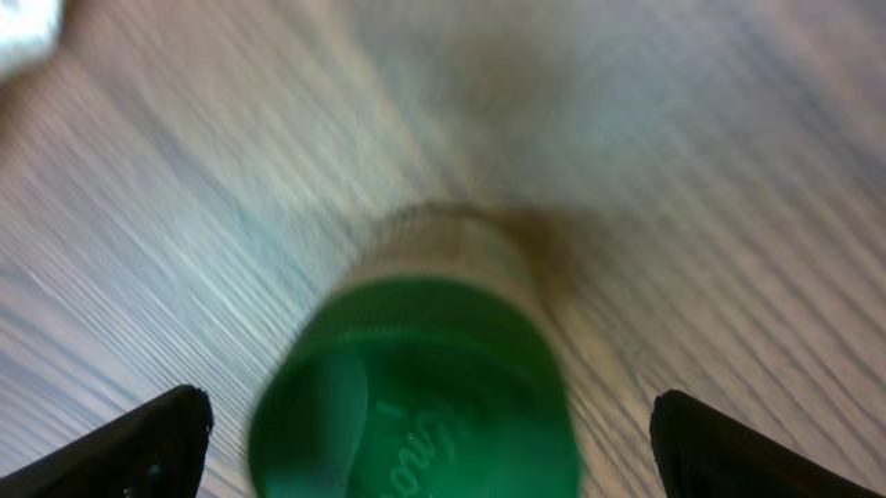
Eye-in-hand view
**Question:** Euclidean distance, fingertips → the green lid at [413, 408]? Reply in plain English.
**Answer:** Measured from the fingertips, the green lid at [413, 408] is 7 mm away.

